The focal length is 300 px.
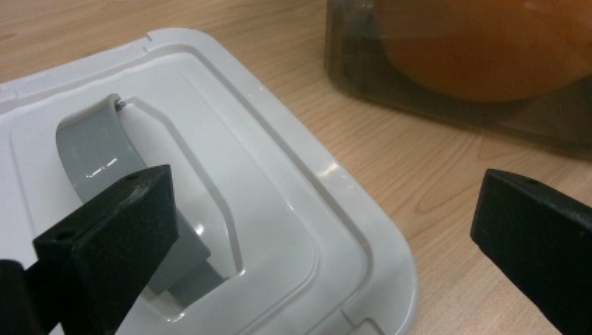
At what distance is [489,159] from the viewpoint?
0.181m

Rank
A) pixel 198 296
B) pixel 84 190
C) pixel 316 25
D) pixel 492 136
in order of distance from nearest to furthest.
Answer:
pixel 84 190 → pixel 198 296 → pixel 492 136 → pixel 316 25

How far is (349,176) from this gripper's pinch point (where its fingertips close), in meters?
0.048

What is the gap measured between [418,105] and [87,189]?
179mm

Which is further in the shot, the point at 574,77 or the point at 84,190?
the point at 574,77

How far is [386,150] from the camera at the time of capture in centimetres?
18.2

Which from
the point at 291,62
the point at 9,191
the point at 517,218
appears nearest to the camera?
the point at 517,218

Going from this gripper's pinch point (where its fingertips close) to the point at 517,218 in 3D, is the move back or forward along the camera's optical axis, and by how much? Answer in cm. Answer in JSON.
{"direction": "back", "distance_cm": 4.0}

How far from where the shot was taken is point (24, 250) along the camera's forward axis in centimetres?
13.9

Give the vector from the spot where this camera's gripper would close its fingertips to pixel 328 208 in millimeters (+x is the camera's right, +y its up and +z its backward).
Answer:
(7, -14, -43)

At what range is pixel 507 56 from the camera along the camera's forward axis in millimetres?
150

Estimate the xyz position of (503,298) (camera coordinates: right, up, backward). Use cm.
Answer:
(9.5, -5.9, -13.7)

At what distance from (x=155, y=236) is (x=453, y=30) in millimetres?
162

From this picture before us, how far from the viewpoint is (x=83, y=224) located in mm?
59

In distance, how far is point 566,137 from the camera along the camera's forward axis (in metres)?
0.174

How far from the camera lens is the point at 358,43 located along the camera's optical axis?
0.597 ft

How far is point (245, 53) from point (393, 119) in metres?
0.119

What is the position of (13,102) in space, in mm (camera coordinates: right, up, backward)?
(-173, 40, -184)

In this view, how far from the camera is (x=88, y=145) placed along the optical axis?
0.116 metres

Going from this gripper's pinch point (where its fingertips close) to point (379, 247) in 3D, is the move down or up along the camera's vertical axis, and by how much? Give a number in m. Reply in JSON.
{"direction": "down", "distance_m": 0.030}

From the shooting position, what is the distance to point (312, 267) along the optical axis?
5.53 inches

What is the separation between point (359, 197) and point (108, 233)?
0.376ft

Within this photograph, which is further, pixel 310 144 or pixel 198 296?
pixel 310 144

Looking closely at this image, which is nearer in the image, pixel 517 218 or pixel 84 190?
pixel 517 218

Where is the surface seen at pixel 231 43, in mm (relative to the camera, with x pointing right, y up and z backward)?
(-50, 96, -234)

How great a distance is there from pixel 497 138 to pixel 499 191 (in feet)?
0.451

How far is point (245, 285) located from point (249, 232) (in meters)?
0.025
